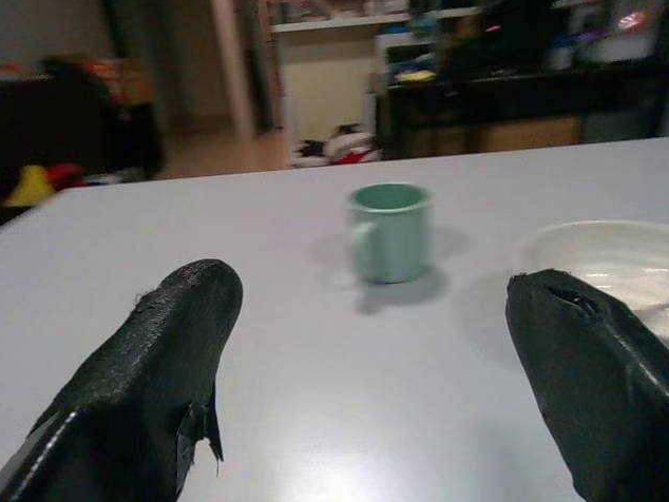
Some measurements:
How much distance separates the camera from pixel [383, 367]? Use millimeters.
316
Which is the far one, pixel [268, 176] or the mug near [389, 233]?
pixel [268, 176]
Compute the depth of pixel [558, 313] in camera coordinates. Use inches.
3.1
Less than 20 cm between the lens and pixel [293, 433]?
Nope.
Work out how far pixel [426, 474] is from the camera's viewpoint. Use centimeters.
23.9
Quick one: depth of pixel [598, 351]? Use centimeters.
6.9
